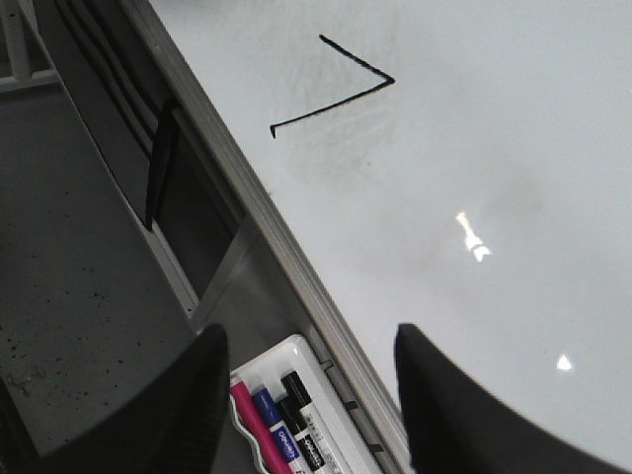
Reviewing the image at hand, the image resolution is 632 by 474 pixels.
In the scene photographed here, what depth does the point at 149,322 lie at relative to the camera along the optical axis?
3.618ft

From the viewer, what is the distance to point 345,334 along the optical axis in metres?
0.312

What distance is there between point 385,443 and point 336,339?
70mm

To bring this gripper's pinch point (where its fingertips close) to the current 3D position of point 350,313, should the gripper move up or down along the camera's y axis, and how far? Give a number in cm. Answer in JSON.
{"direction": "down", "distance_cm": 2.4}

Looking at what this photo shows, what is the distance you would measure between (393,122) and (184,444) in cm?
25.5

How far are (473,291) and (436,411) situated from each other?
0.677ft

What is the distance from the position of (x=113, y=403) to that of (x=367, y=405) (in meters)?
0.869

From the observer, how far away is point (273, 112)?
33.5 cm

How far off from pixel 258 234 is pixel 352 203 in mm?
79

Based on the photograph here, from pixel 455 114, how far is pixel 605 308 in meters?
0.133

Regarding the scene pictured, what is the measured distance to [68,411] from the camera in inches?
37.99

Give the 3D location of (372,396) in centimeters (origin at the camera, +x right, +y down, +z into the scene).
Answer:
(3.3, 10.6, 30.4)

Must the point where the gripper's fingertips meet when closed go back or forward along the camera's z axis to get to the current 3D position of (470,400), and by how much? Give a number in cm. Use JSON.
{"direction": "back", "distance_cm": 3.8}

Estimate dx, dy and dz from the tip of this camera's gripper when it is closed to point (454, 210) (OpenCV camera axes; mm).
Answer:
(79, -41, 168)

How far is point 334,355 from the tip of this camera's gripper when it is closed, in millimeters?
202

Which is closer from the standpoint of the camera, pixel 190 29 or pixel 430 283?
pixel 430 283

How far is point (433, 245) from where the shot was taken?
290 millimetres

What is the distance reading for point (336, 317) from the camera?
31.5 centimetres

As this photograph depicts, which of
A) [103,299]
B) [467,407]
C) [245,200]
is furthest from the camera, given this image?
[103,299]

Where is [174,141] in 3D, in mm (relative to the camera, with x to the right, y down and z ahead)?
(-164, -96, 547)

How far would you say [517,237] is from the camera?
0.272 m

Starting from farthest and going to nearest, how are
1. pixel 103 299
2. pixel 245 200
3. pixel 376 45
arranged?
pixel 103 299
pixel 245 200
pixel 376 45

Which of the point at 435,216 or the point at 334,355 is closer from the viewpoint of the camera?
the point at 435,216

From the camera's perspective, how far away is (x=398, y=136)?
0.299 metres

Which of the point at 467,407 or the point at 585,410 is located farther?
the point at 585,410

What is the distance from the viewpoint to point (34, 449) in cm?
89.9

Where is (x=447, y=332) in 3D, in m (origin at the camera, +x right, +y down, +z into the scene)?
(0.076, 0.062, 0.287)
